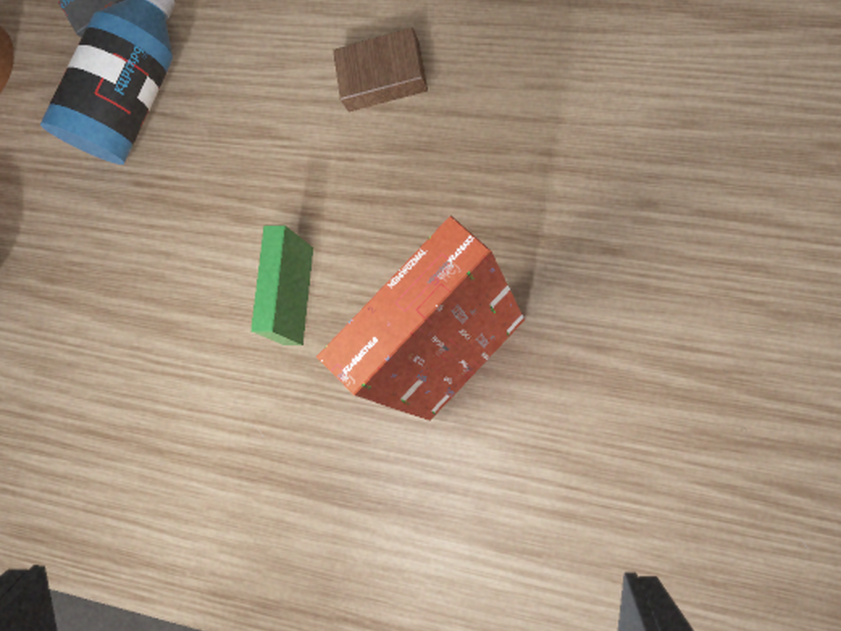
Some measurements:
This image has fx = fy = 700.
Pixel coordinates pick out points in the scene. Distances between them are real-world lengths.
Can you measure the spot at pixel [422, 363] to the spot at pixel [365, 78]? 244 millimeters
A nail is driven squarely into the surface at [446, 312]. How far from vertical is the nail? 90°
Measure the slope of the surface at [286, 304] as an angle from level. 90°
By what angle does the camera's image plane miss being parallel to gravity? 70°
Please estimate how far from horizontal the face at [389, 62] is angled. 0°
